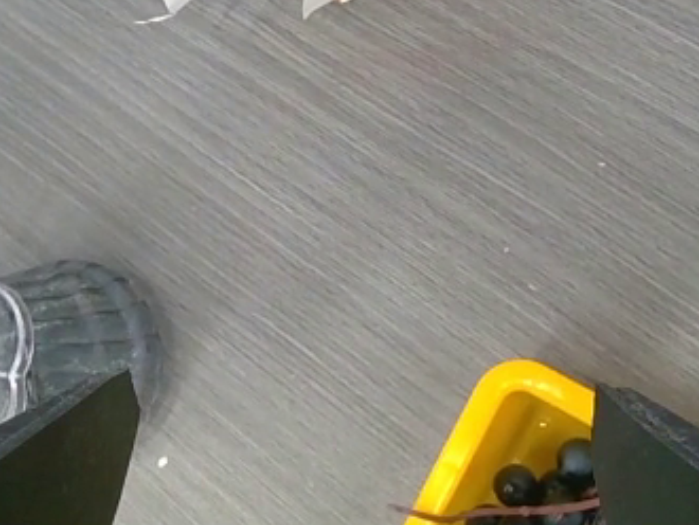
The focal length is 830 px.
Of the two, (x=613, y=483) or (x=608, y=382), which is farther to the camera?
(x=608, y=382)

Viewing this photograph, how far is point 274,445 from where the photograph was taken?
0.406 m

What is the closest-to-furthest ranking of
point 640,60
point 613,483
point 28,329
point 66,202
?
point 613,483, point 28,329, point 640,60, point 66,202

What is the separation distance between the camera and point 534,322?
14.77 inches

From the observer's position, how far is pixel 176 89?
455 millimetres

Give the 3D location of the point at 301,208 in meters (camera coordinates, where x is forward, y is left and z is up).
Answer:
(0.421, 0.024, 0.027)

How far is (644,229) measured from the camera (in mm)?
366

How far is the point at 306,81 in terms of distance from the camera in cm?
43.1

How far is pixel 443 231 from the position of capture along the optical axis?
395mm

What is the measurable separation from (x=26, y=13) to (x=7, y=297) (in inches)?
8.75

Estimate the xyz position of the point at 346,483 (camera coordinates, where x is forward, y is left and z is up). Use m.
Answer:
(0.391, 0.001, -0.106)

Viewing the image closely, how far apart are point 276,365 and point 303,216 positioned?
7.5 centimetres

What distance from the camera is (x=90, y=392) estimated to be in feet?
0.438

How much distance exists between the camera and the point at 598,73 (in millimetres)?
384

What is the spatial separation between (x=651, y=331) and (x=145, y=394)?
23.9cm

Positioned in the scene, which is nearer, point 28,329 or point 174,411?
point 28,329

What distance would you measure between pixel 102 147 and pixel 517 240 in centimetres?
23.5

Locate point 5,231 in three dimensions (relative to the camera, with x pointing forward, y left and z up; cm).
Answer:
(47.7, 19.5, 1.7)

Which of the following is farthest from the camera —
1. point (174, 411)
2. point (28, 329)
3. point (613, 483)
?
point (174, 411)

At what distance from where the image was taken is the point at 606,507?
5.41 inches

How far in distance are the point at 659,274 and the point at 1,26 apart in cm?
39.7

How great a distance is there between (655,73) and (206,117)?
226 millimetres

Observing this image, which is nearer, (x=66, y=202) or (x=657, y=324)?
(x=657, y=324)
